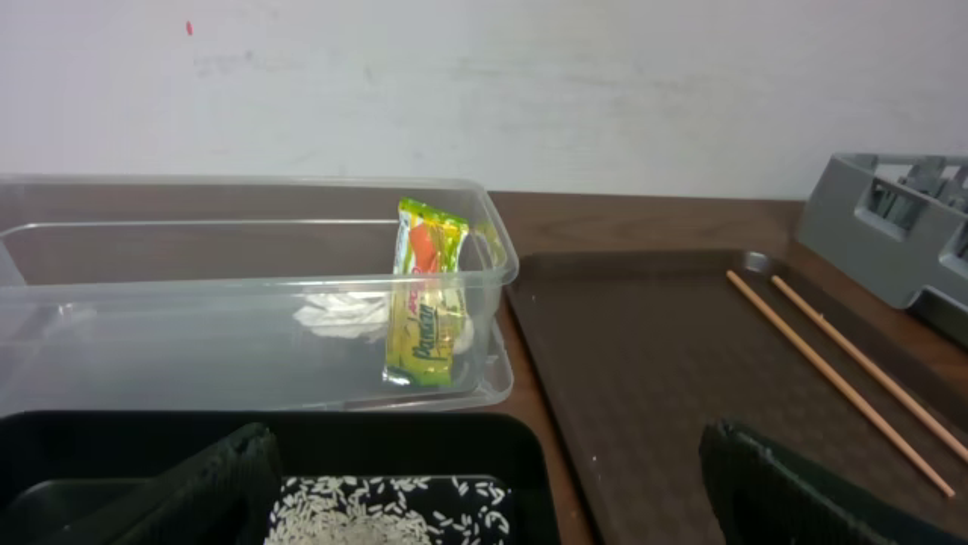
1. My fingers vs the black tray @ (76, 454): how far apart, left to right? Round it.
20cm to the left, roughly.
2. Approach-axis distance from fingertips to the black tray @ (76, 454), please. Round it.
Roughly 11cm.
